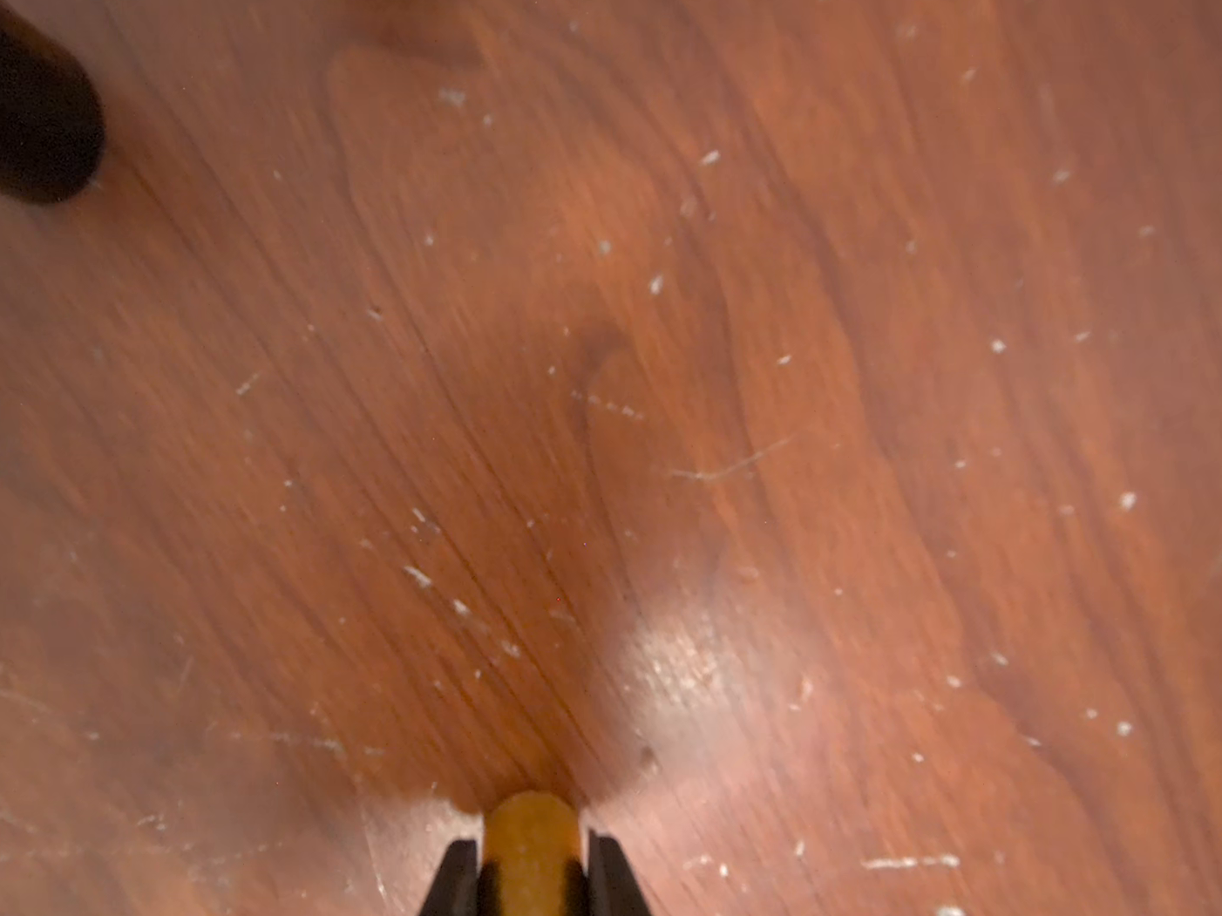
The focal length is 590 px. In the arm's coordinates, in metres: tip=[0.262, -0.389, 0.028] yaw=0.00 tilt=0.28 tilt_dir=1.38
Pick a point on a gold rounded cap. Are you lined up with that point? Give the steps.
Gold rounded cap: at (533, 829)
Where the gripper would land: (538, 857)
Gap right in the image ≈ 0.000 m
Gap up in the image ≈ 0.007 m
Image right, in the arm's axes = (cos(yaw), sin(yaw)) = (cos(0.00), sin(0.00)) = (1.000, 0.000)
Image up, in the arm's axes = (-sin(yaw), cos(yaw)) = (0.000, 1.000)
Move = gap right × image right + gap up × image up = 0.000 × (1.000, 0.000) + 0.007 × (0.000, 1.000) = (0.000, 0.007) m
Goal = tip + move = (0.262, -0.389) + (0.000, 0.007) = (0.262, -0.382) m
Length of the move = √(0.000² + 0.007²) = 0.007 m
Lined up (within 0.02 m)? 0.007 < 0.02, so yes
